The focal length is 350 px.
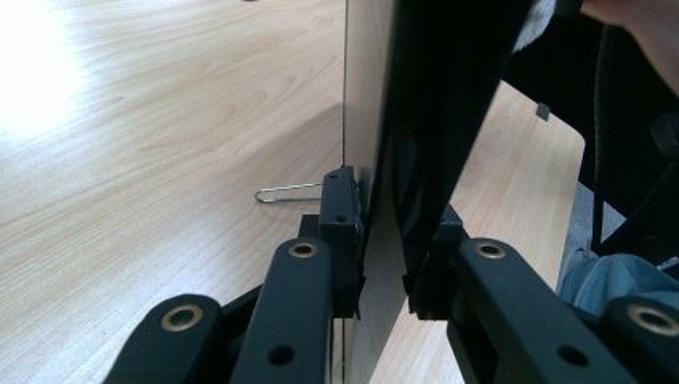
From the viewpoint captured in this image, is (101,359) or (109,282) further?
(109,282)

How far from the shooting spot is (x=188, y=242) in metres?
0.244

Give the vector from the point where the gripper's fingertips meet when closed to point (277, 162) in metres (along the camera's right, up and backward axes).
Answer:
(-0.065, 0.029, -0.202)

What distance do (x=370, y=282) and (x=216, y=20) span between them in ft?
1.409

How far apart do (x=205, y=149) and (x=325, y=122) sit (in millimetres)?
128

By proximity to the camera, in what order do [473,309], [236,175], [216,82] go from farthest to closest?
[216,82] → [236,175] → [473,309]

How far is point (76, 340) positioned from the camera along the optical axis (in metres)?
0.191

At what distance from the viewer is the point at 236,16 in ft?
1.411

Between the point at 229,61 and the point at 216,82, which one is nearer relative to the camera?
the point at 216,82

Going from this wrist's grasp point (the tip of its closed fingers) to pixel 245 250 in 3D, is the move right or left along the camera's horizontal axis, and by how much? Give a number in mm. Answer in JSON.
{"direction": "left", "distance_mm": 78}

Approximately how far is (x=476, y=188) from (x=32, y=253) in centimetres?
38.3

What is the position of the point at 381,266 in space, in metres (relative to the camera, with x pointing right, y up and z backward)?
(0.010, -0.017, -0.078)

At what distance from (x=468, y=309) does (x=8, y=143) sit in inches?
12.45

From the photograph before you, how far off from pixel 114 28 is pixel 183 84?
0.100 m

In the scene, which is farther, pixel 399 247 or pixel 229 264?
pixel 229 264

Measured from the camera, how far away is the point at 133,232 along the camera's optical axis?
235 mm

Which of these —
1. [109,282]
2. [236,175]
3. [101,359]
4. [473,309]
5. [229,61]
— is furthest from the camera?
[229,61]

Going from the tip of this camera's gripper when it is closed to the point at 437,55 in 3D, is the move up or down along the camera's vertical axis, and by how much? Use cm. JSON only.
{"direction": "up", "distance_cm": 2.0}

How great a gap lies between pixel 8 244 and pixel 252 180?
0.157 m

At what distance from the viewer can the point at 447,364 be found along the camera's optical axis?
25.3cm

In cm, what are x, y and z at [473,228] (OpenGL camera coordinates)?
(13.3, -3.6, -34.5)

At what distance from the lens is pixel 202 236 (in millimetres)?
250

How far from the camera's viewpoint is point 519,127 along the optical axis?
0.500m

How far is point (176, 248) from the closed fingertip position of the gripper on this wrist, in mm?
180

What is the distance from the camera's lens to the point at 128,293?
0.697ft

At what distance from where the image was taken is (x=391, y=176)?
0.201 ft

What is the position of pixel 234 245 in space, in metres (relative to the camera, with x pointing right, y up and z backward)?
(-0.076, -0.039, -0.253)
